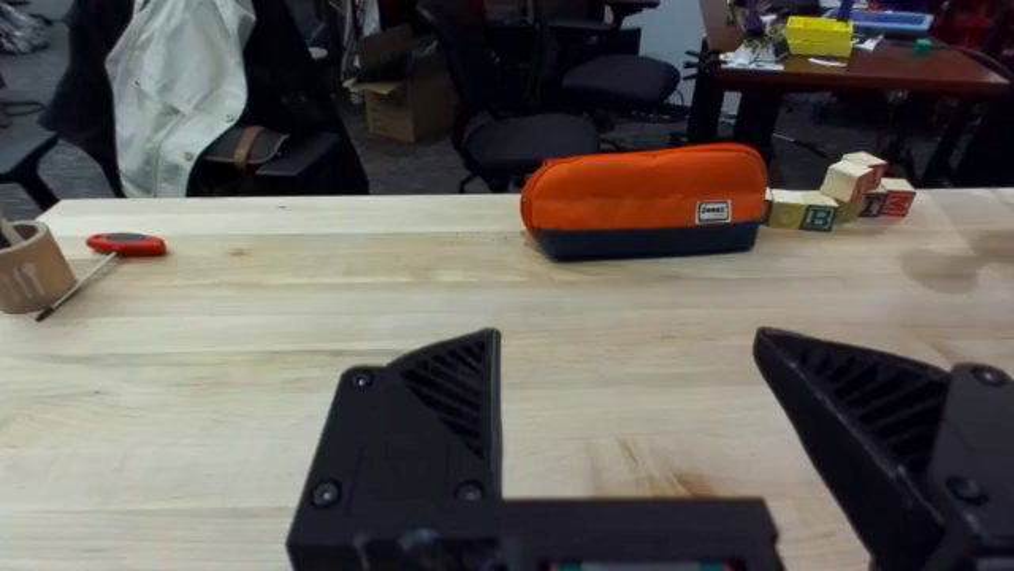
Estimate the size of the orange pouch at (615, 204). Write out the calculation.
Actual size ≈ 23.4 cm
Endpoints: (521, 210), (765, 195)
Size in pixels = √((765 − 521)² + (210 − 195)²) = 244 px
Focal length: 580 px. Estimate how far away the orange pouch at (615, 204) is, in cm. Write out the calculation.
Depth = focal length × actual size / size in pixels = 580 × 23.4 / 244 = 55.6 cm
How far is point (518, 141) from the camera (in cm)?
185.3
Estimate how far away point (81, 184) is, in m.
2.34
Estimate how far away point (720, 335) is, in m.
0.46
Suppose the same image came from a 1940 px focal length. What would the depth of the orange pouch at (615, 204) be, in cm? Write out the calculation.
Depth = focal length × actual size / size in pixels = 1940 × 23.4 / 244 = 186.0 cm
